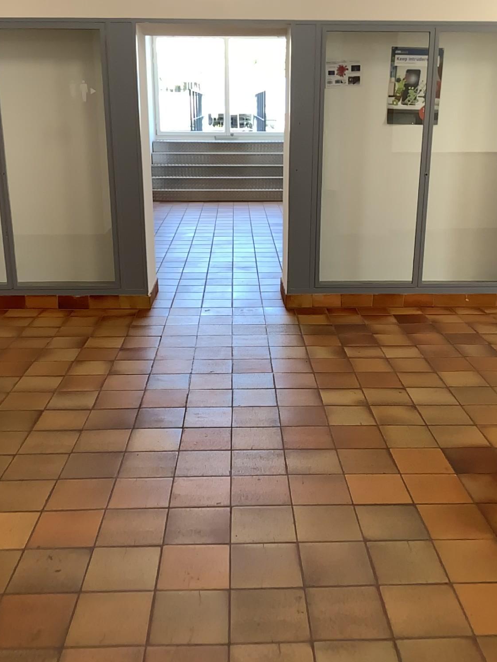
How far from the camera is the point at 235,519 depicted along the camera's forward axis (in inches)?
111

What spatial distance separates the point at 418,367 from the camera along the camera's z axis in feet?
14.4

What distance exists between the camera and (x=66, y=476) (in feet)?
10.3

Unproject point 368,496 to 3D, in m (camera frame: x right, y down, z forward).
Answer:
(0.50, 0.69, 2.98)

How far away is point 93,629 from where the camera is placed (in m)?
2.26

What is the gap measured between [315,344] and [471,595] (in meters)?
2.57

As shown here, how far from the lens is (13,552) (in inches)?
103

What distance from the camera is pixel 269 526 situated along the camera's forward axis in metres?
2.78

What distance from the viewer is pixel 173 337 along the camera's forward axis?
4.96 meters

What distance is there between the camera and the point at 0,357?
4.57 m

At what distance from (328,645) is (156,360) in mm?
2603

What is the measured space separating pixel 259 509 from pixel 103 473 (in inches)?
29.4

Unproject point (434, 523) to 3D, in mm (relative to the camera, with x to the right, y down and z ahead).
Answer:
(730, 751, 2784)

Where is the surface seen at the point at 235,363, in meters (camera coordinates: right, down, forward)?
(-0.08, 0.21, 4.48)

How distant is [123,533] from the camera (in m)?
2.74
